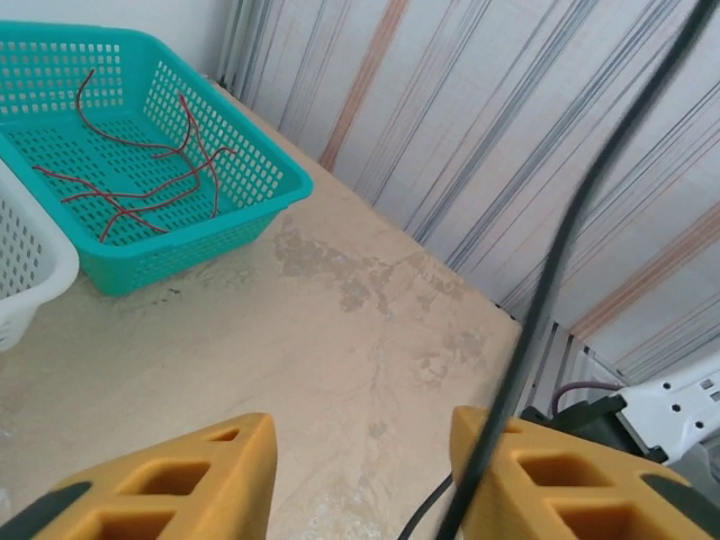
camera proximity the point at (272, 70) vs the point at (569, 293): The point at (569, 293)
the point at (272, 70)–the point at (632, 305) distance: 28.3 inches
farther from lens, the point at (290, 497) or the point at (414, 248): The point at (414, 248)
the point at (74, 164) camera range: 20.1 inches
